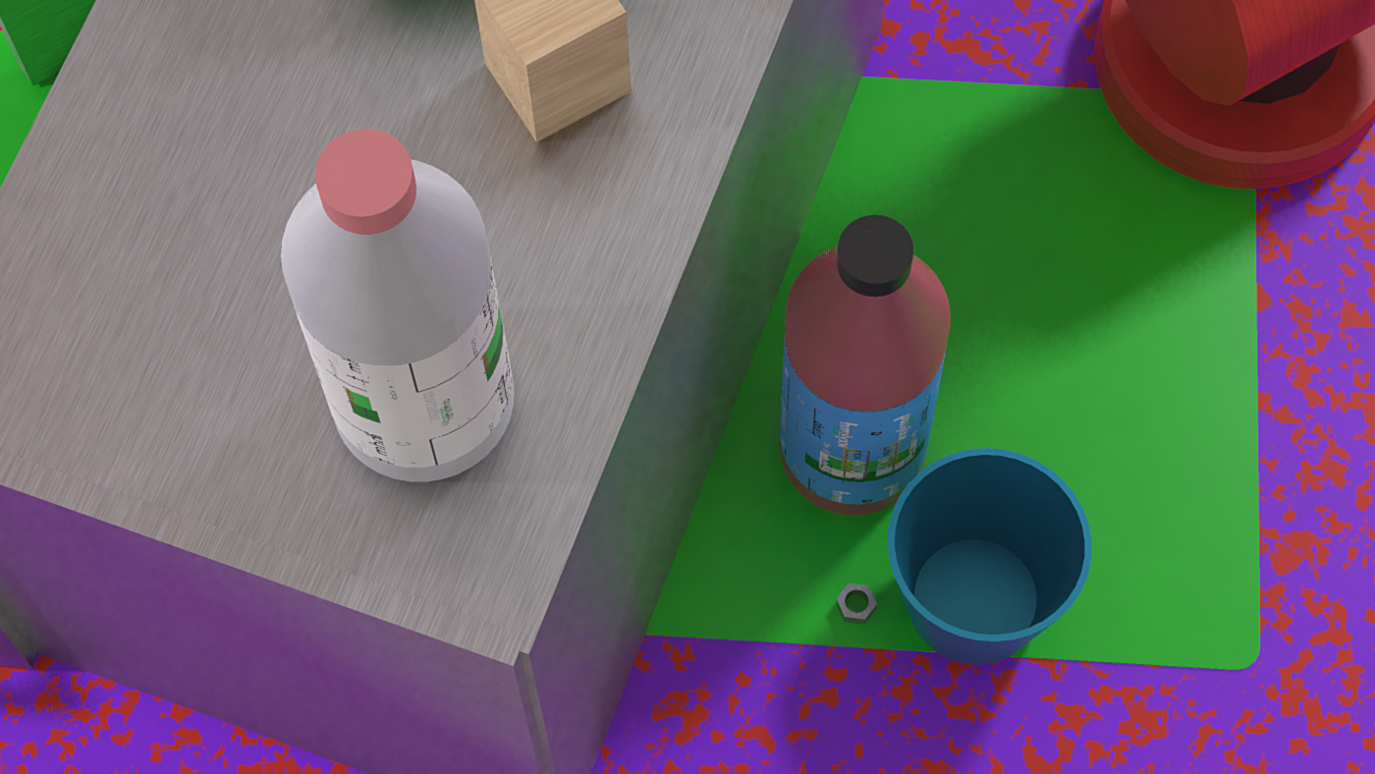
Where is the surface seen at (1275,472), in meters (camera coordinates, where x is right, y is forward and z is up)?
(0.273, 1.307, -0.040)

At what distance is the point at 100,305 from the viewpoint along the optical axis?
1050mm

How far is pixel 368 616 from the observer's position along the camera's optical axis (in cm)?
100.4

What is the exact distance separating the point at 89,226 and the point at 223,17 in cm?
10.0

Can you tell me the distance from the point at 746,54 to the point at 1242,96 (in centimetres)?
29.3

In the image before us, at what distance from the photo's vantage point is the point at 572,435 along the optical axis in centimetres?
102.8

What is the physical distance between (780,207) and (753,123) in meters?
0.156

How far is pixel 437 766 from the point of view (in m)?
1.192

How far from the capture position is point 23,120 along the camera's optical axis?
4.541 ft

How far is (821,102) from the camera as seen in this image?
1274mm

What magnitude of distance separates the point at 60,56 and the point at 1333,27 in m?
0.608

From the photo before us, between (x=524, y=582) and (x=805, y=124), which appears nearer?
(x=524, y=582)

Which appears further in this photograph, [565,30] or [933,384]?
[933,384]

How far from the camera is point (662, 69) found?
42.71 inches

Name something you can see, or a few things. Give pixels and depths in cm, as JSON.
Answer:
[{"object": "block", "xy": [556, 57], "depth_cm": 102.5}, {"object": "bottle", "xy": [861, 368], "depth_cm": 115.3}]

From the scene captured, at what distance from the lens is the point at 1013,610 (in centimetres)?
127.8

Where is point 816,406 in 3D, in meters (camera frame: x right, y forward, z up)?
(0.055, 1.194, -0.008)

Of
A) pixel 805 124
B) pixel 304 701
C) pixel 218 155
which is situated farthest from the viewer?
pixel 805 124
